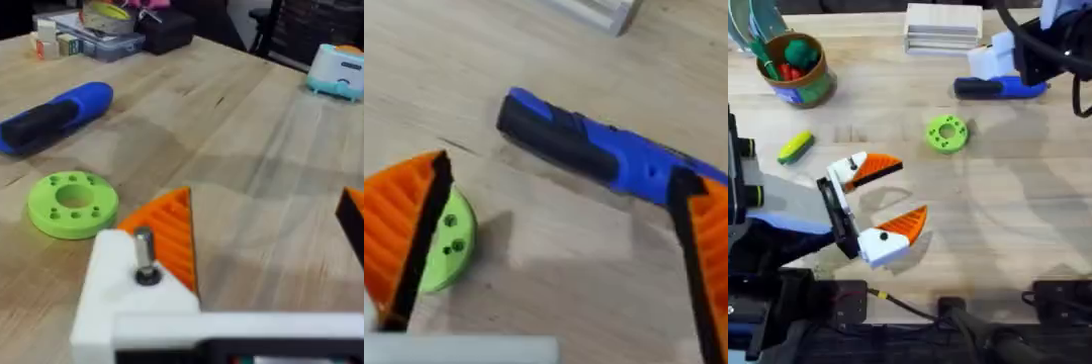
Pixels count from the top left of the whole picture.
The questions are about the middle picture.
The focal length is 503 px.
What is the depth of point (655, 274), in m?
0.397
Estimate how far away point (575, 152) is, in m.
0.371
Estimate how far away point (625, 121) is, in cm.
43.0
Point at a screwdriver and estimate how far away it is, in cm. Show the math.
Location: (613, 154)
Endpoints: (606, 186), (629, 130)
Apparent span = √((629 - 606)² + (186 - 130)²) = 61 px
True span ≈ 4.7 cm
Distance = focal length × true span / apparent span = 503 × 4.7 / 61 = 38.8 cm
